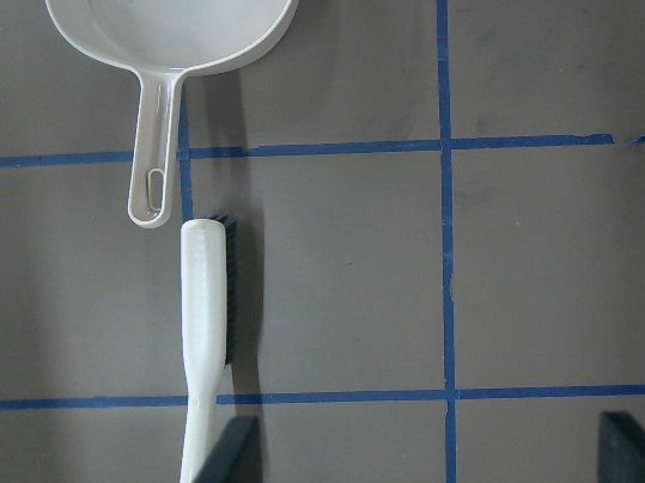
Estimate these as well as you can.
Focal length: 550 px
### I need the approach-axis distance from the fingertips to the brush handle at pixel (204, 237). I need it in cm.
31.4 cm

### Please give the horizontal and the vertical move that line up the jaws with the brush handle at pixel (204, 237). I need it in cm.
Left 16.7 cm and up 2.0 cm

